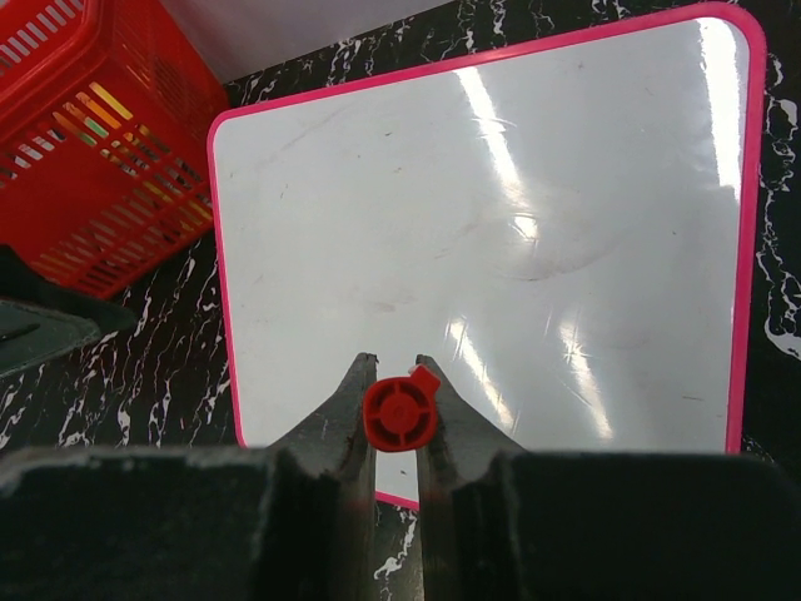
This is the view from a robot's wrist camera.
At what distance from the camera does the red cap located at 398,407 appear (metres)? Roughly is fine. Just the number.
0.09

